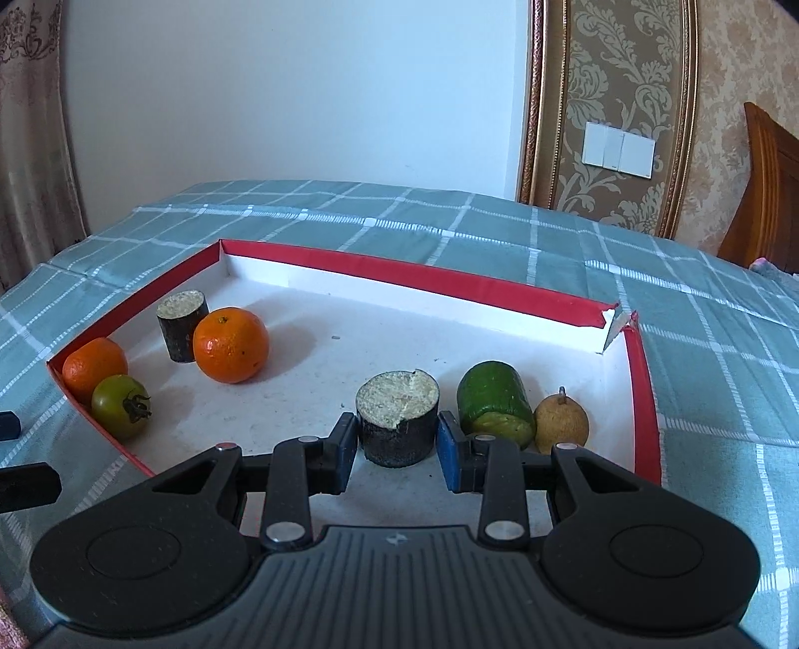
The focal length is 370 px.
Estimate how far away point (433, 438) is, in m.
0.15
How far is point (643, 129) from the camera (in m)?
0.56
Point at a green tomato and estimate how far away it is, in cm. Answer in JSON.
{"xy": [120, 400], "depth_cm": 14.7}
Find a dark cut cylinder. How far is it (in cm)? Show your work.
Location: (395, 404)
Edge pixels: (360, 422), (437, 416)
Size in the image = √((437 − 360)² + (422 − 416)²) = 77 px
Real size ≈ 2.8 cm
Distance = focal length × real size ÷ size in the image = 370 × 2.8 ÷ 77 = 13.5 cm
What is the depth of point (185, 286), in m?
0.26
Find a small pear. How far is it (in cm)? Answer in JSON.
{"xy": [562, 420], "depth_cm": 14.9}
